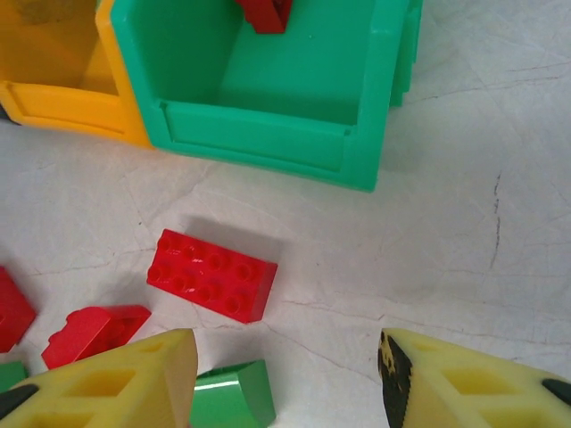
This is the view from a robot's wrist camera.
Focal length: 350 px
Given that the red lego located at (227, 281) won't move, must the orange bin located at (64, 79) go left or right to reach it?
Right.
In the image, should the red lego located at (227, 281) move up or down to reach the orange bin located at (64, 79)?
Up.
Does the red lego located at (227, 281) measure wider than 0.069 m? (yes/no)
No.
